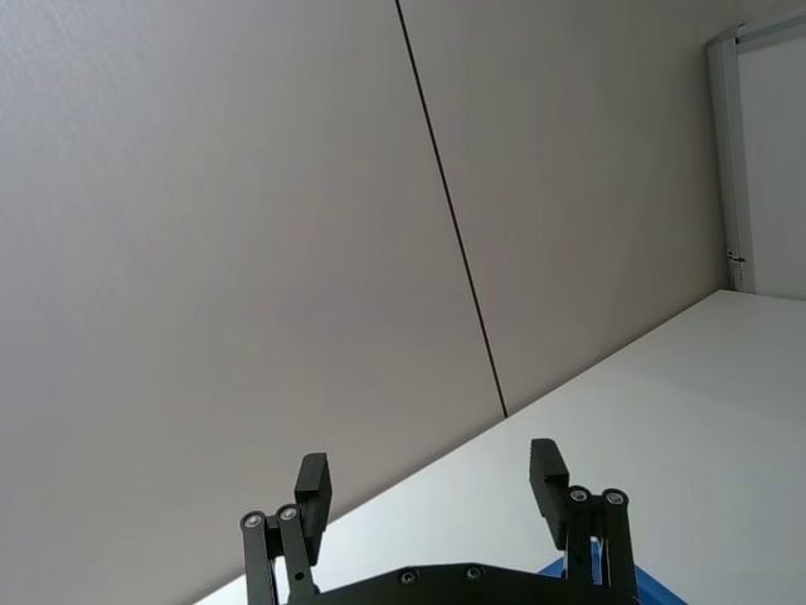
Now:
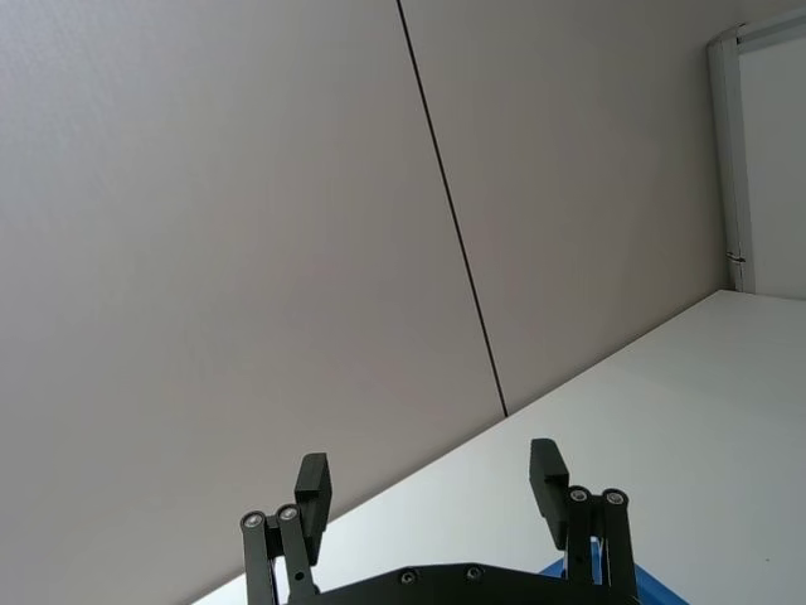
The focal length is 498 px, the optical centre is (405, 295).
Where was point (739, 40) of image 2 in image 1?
[739, 41]
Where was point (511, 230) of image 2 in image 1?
[511, 230]
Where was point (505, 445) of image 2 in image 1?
[505, 445]
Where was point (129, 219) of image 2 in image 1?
[129, 221]
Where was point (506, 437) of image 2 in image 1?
[506, 438]
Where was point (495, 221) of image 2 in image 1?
[495, 221]
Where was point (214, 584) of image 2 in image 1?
[215, 584]
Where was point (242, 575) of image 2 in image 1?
[242, 575]
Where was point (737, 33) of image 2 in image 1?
[736, 33]
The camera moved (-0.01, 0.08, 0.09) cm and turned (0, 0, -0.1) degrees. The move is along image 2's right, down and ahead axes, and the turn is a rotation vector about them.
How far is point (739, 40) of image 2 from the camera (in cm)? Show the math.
Same point in image 1: (739, 41)
Lens distortion: small
Corrected for the turn = (739, 41) rotated by (0, 0, 0.1) degrees = (739, 42)
Parallax in y = 42 - 40 = 2 px, too small to triangulate
Estimated depth ≈ 62.3 cm
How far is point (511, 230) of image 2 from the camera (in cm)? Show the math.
Same point in image 1: (511, 230)
Lens distortion: small
Corrected for the turn = (511, 230) rotated by (0, 0, 0.1) degrees = (511, 230)
Parallax in x = 511 - 511 = 0 px, too small to triangulate
Estimated depth ≈ 58.2 cm
